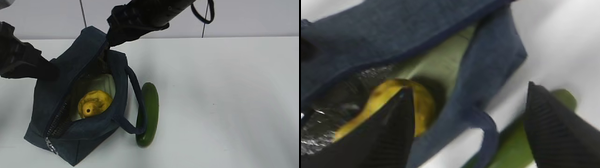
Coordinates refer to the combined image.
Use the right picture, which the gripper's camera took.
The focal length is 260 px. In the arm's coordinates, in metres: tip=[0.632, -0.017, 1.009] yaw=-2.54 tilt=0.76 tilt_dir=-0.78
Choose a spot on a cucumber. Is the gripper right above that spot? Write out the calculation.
Cucumber: pixel (514, 151)
Going straight down, the gripper lands at: (498, 124)
Error right in the picture ≈ 0.018 m
Error up in the picture ≈ -0.028 m
Picture right, in the arm's axes = (cos(yaw), sin(yaw)) = (cos(-2.54), sin(-2.54)) = (-0.824, -0.566)
Picture up, in the arm's axes = (-sin(yaw), cos(yaw)) = (0.566, -0.824)
Move = error right * picture right + error up * picture up = 0.018 * (-0.824, -0.566) + (-0.028) * (0.566, -0.824) = (-0.031, 0.013) m
Target = tip + move = (0.632, -0.017) + (-0.031, 0.013) = (0.601, -0.004) m
Distance to move = sqrt((-0.031)^2 + 0.013^2) = 0.034 m
Lined up (within 0.02 m)? 0.034 >= 0.02, so no
